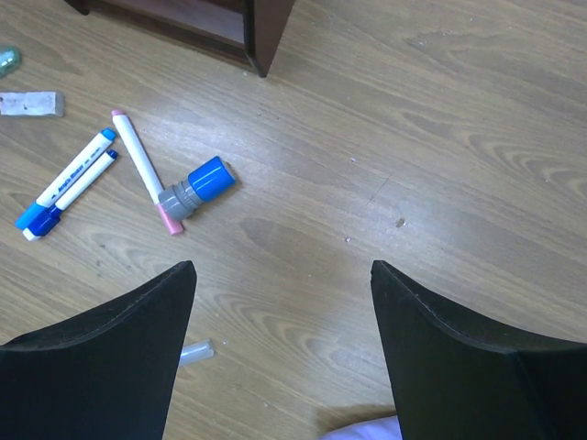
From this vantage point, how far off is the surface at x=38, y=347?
The surface at x=38, y=347 sits about 2.6 in away.
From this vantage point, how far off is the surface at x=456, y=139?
The surface at x=456, y=139 sits about 11.8 in away.
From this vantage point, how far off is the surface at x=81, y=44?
The surface at x=81, y=44 sits about 13.0 in away.
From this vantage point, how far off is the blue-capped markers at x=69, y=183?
The blue-capped markers at x=69, y=183 sits about 12.7 in away.
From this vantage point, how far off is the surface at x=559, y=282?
The surface at x=559, y=282 sits about 11.5 in away.
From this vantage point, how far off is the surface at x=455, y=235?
The surface at x=455, y=235 sits about 11.8 in away.
